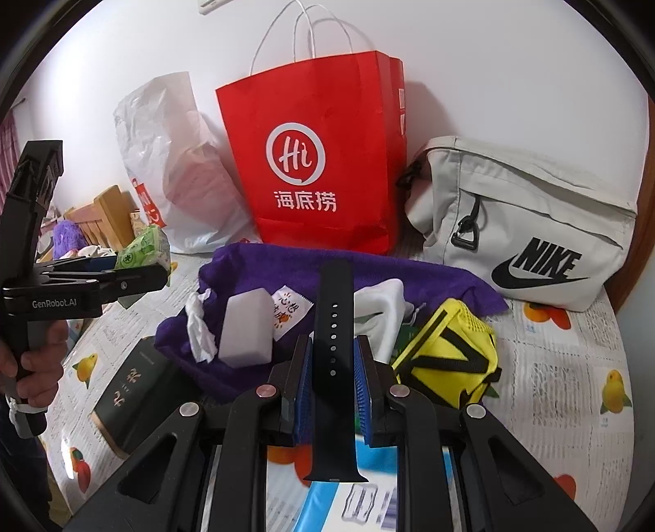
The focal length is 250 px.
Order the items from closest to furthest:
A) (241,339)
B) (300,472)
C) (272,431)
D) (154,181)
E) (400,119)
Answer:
1. (272,431)
2. (300,472)
3. (241,339)
4. (400,119)
5. (154,181)

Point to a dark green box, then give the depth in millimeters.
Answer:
[130,392], 166 millimeters

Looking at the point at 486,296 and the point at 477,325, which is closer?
the point at 477,325

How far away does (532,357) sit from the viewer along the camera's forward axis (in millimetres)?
209

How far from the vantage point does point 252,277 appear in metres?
0.355

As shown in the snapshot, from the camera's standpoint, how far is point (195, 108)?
280 millimetres

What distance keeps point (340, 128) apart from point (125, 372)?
1.151 ft

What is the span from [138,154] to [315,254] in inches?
13.05

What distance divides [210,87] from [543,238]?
598mm

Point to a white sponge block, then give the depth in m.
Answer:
(247, 327), 0.246 m

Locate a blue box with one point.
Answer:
(368,503)

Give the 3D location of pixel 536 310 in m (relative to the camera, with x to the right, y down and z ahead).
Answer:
(0.271, 0.042, 0.253)

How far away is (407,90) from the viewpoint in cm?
28.0

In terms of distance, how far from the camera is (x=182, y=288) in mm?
367

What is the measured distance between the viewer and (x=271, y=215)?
37.5cm

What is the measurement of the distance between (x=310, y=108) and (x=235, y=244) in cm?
22.8

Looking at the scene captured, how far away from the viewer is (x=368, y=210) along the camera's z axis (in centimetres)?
30.2

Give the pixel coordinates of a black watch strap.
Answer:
[333,327]

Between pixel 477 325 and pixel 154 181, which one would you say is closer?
pixel 477 325

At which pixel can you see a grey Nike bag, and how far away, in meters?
(524, 229), 0.214 meters

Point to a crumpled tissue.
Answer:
(198, 327)

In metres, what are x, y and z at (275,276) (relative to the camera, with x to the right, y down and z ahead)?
(-0.081, -0.003, 0.349)

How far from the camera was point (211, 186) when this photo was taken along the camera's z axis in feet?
1.164
